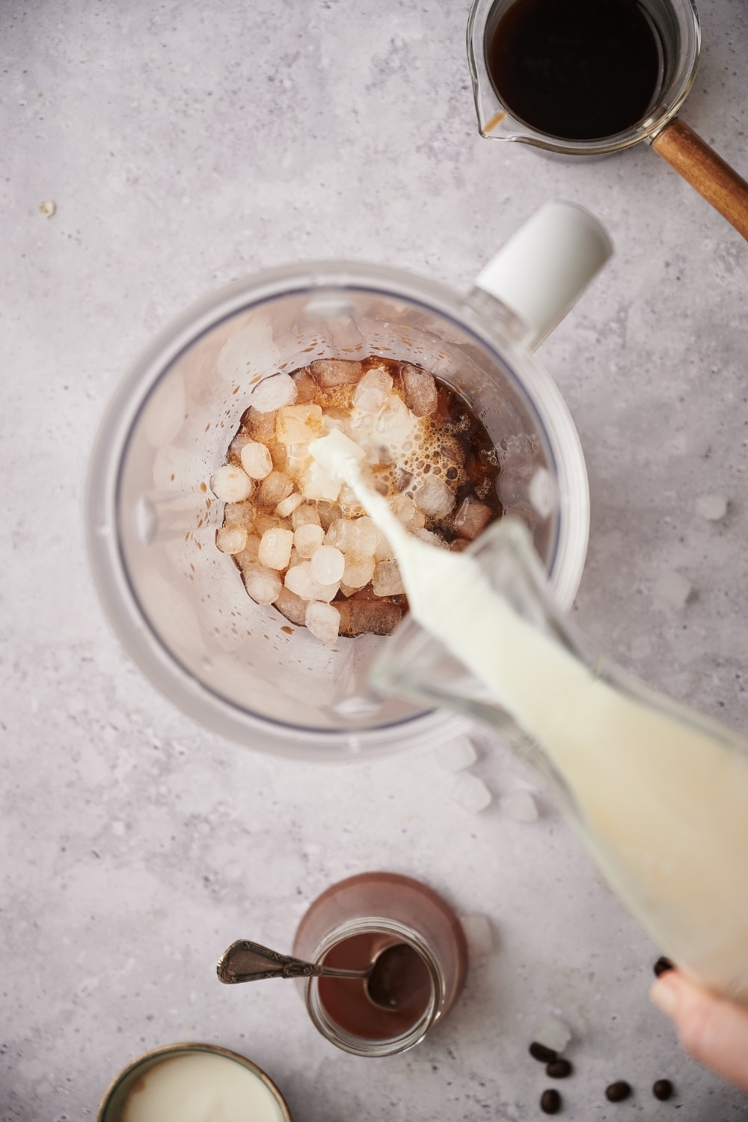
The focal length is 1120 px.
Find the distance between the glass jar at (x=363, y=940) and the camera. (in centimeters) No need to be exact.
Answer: About 50 centimeters.
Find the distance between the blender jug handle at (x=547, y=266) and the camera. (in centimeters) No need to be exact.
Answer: About 37 centimeters.
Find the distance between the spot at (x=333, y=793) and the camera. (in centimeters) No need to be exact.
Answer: About 51 centimeters.
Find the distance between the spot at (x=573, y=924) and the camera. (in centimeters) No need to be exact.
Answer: About 51 centimeters.
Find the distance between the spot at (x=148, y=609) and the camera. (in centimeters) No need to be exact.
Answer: About 41 centimeters.
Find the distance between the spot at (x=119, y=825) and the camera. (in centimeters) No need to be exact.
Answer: About 52 centimeters.
